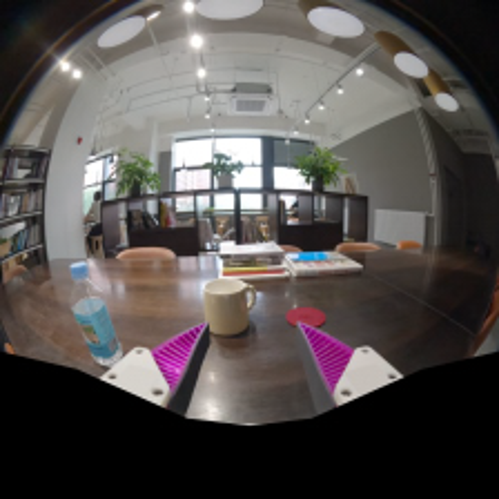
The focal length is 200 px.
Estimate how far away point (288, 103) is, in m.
4.161
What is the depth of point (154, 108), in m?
3.781
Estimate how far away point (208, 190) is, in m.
1.675
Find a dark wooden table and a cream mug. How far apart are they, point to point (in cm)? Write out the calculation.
Dark wooden table: pixel (134, 301), depth ≈ 45.8 cm
Cream mug: pixel (230, 306), depth ≈ 33.5 cm
Difference in the image plane ≈ 28.9 cm
Depth difference = 45.8 - 33.5 = 12.3 cm
Total distance = sqrt(difference in the image plane^2 + depth difference^2) = sqrt(28.9^2 + 12.3^2) = 31.4 cm
